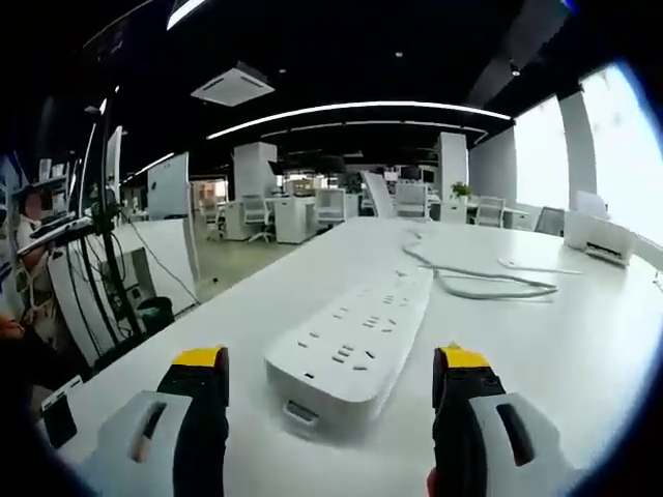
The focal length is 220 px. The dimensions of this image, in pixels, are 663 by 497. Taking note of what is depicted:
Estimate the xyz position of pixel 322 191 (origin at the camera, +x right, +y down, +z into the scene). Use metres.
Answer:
(-0.133, -1.015, 3.516)

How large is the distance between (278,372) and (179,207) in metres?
2.197

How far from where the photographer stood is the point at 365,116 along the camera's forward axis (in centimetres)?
434.9

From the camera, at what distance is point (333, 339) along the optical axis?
0.131 m

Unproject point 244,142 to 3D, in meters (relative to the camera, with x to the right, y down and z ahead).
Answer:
(-2.309, -2.967, 5.025)

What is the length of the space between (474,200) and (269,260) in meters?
3.272

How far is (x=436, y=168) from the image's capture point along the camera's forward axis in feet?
16.709

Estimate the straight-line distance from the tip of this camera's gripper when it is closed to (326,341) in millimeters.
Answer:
14

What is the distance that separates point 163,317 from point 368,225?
4.201 feet

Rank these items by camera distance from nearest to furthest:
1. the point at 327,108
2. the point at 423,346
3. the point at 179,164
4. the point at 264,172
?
the point at 423,346 → the point at 179,164 → the point at 327,108 → the point at 264,172

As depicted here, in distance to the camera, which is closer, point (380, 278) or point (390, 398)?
point (390, 398)

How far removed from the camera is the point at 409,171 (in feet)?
17.003

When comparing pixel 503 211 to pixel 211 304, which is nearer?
pixel 211 304

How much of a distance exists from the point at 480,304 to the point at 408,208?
282.2 centimetres

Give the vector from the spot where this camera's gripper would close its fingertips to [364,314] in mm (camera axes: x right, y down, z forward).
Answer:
(14, -8, 34)

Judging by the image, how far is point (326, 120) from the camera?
180.90 inches

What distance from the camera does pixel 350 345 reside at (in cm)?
12.4

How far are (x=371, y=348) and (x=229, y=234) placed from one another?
14.136 ft

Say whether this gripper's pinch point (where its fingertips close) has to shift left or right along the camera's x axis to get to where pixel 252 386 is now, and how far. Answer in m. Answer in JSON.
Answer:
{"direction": "left", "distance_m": 0.067}

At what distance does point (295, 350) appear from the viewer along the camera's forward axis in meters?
0.118

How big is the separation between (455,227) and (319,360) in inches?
33.33

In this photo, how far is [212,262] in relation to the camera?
273.1 cm

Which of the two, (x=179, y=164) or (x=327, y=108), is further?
(x=327, y=108)

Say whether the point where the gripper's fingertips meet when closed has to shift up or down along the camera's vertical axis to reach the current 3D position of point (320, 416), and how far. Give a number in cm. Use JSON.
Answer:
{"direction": "down", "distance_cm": 3.2}

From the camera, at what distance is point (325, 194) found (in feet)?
11.557

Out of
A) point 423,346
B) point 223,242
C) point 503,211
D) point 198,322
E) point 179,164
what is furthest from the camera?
point 223,242

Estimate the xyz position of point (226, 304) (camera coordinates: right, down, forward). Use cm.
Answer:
(-12.8, 6.5, 24.1)
